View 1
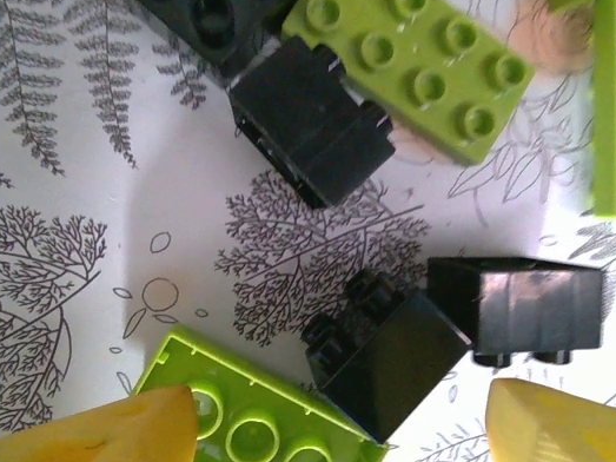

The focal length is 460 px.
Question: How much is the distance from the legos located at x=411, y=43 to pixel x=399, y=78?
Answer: Roughly 1.0 cm

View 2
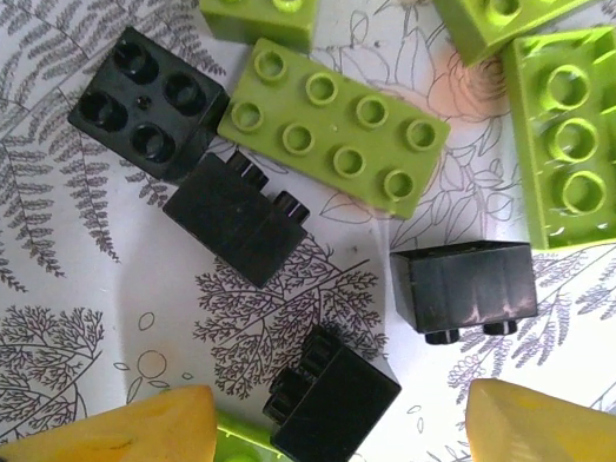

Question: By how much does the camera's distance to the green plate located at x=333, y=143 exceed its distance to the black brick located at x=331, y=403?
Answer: Roughly 2.1 cm

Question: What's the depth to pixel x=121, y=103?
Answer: Roughly 12.7 cm

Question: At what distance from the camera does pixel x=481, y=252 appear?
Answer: Roughly 11.5 cm

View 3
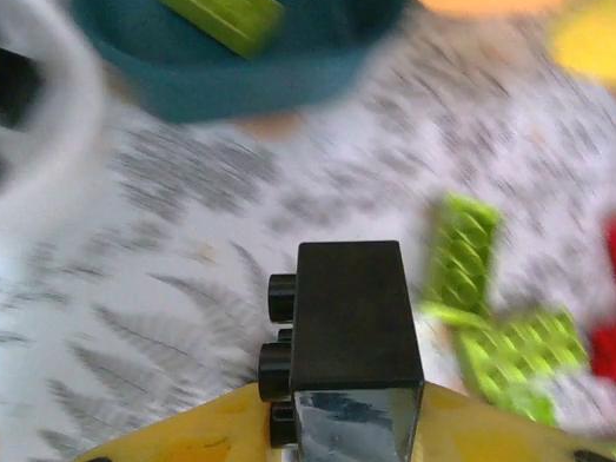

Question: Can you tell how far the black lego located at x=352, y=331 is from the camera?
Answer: Roughly 8.3 cm

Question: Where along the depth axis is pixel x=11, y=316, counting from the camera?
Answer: Roughly 21.9 cm

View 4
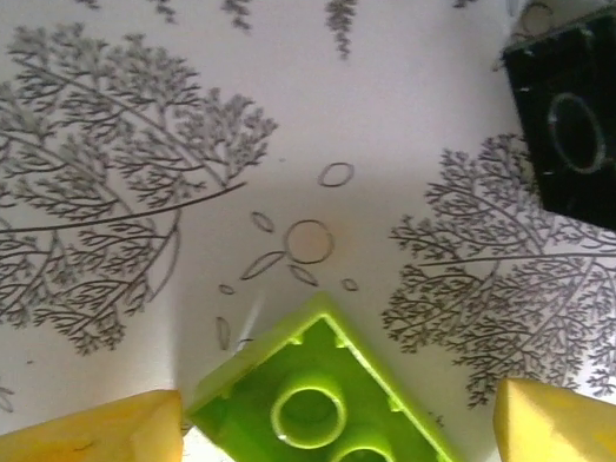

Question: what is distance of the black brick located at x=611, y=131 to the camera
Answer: Roughly 5.9 cm

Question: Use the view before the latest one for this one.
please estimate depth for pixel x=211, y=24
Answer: Roughly 26.1 cm

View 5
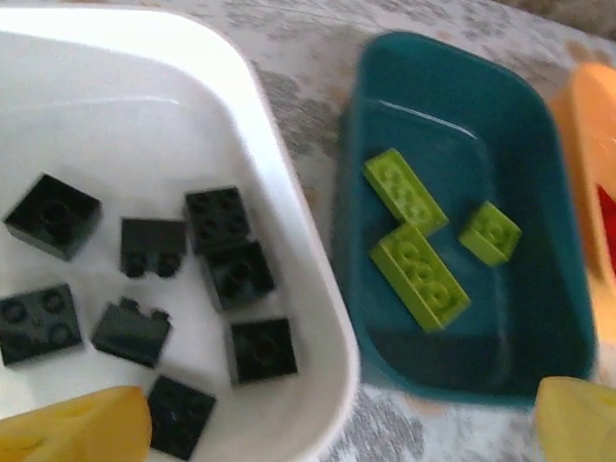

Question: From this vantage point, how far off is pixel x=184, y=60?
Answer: Roughly 27.3 cm

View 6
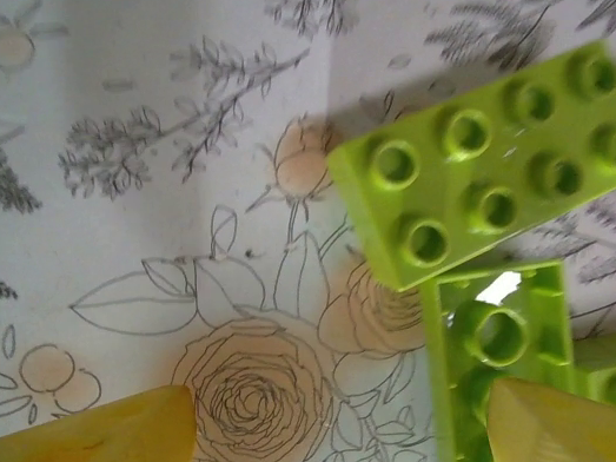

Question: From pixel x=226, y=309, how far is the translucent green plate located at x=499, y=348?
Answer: Roughly 6.3 cm

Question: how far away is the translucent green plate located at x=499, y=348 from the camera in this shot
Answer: Roughly 10.2 cm

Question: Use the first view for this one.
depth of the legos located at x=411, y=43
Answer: Roughly 11.7 cm

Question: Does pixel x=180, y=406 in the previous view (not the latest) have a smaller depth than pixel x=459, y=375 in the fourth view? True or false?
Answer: False

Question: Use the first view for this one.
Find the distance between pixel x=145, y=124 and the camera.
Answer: Roughly 12.2 cm

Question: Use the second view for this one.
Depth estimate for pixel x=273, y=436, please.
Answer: Roughly 11.4 cm

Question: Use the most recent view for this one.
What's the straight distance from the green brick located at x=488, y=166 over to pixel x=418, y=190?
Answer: Roughly 1.5 cm

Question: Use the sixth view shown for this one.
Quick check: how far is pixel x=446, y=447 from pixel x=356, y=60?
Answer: Roughly 9.1 cm

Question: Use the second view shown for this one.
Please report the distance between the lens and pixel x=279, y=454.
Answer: Roughly 13.3 cm

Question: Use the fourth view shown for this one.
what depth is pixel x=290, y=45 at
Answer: Roughly 8.1 cm

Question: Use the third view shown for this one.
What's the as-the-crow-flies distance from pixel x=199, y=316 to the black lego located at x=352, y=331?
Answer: Roughly 16.1 cm

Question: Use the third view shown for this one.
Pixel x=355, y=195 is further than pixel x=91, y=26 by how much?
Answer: Roughly 6.6 cm

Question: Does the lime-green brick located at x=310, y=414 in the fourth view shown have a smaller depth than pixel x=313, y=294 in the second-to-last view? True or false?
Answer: True

